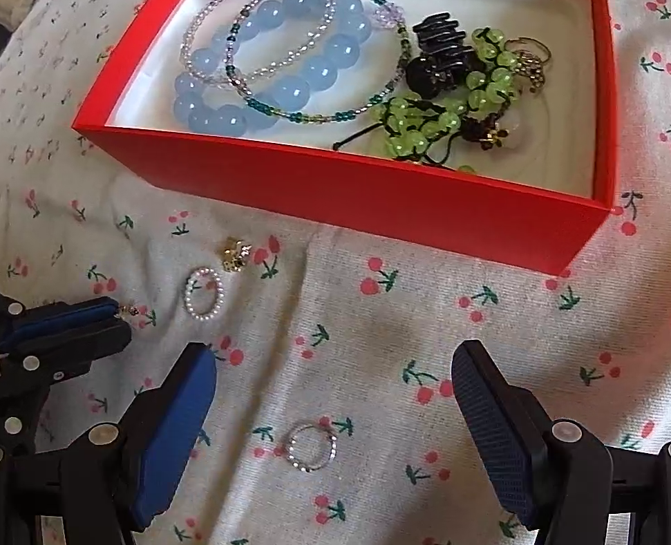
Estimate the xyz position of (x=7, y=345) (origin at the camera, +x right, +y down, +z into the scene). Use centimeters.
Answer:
(-12.7, 3.1, 12.9)

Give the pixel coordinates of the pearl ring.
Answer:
(204,294)

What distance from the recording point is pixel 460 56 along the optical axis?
104 millimetres

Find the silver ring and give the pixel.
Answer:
[310, 447]

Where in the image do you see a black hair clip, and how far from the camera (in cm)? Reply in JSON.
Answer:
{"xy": [434, 52], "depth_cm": 10.6}

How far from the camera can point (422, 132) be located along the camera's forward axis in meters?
0.110

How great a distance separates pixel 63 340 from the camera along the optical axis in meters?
0.142

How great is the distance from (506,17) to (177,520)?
0.220 metres

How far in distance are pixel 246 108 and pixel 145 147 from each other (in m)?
0.038

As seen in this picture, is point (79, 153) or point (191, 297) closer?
point (191, 297)

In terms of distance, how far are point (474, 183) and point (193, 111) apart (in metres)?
0.100

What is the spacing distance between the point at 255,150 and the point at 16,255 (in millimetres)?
199

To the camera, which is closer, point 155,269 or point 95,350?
point 95,350

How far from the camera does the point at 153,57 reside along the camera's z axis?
15.2 centimetres

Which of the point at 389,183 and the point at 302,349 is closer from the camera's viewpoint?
the point at 389,183

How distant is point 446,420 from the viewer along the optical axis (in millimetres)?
131

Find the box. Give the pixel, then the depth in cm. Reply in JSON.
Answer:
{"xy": [333, 182], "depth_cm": 11.3}

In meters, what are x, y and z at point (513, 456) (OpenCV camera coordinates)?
(0.035, 0.037, 0.074)

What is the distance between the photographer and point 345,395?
0.466ft

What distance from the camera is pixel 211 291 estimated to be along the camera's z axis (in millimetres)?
166

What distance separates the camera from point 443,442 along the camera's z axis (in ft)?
0.424
